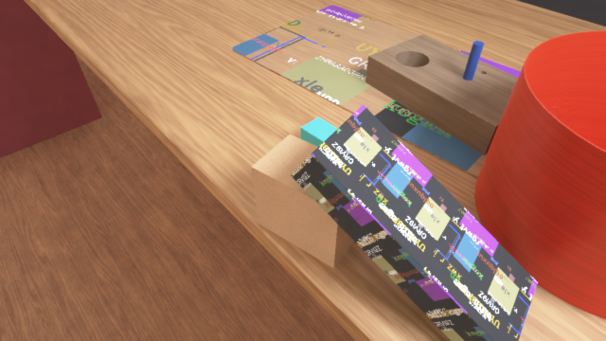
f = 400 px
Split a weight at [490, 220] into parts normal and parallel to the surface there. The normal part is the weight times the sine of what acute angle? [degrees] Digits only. 1
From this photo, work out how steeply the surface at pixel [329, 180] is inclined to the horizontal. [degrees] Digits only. 89
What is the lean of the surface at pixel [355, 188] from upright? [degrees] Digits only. 59
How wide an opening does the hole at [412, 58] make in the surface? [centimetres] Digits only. 4.4
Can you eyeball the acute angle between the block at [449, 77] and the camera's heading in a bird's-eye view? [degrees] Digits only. 36
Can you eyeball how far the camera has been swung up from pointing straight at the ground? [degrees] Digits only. 46
